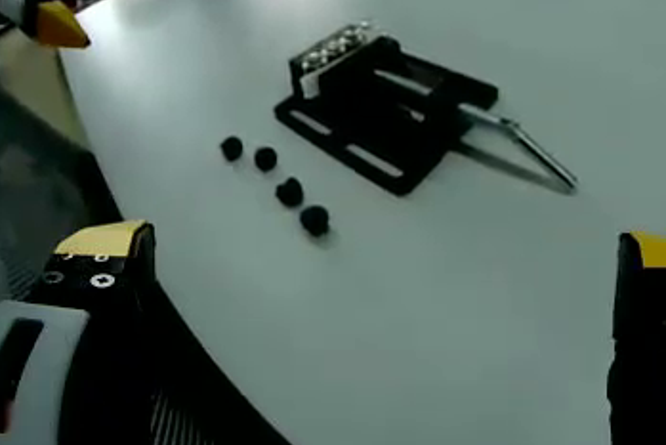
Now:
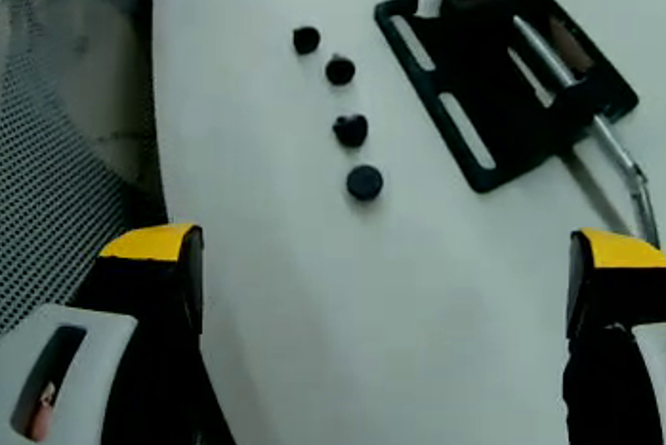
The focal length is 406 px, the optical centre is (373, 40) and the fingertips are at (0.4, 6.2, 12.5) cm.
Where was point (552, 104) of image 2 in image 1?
[424, 117]
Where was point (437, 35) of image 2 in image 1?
[323, 108]
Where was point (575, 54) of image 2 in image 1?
[429, 78]
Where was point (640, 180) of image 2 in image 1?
[512, 126]
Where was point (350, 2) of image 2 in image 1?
[253, 111]
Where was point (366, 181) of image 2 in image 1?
[316, 217]
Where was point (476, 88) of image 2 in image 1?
[367, 130]
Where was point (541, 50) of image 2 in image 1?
[404, 84]
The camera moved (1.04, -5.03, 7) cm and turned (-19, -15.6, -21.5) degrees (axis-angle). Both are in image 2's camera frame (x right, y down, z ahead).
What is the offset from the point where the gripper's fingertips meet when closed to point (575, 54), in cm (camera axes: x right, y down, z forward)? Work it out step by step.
Same point in image 1: (429, 78)
Lens distortion: significant, but it mostly cancels in the depth
Without the rotation = (429, 78) rotated by (19, 15.6, 21.5) degrees = (556, -16)
Shift in y = -16 − 54 = -70 px
Pixels from centre = -16 − 40 = -56 px
Depth = (focal length × move down − pixels from centre × move ahead) / shift = (406 × (-5.03) − (-56) × 7) / (-70) = (-2042.18 − (-392)) / (-70) = -1650.18 / (-70) = 23.6 cm
Right of the camera ≈ 12.8 cm
Down from the camera ≈ 0.9 cm
From the fingertips = (right, down, depth) − fingertips = (12.8, 0.9, 23.6) − (0.4, 6.2, 12.5) = (12.4, -5.3, 11.1) cm
Between the fingers? no
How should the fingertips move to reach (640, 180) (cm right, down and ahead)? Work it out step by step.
Same point in image 1: (512, 126)
Lens distortion: too large to triangulate
Depth by eye ≈ 17.2 cm
Right of the camera ≈ 14.1 cm
Down from the camera ≈ 7.4 cm
From the fingertips = (right, down, depth) − fingertips = (14.1, 7.4, 17.2) − (0.4, 6.2, 12.5) = (13.7, 1.2, 4.7) cm
Between the fingers? no
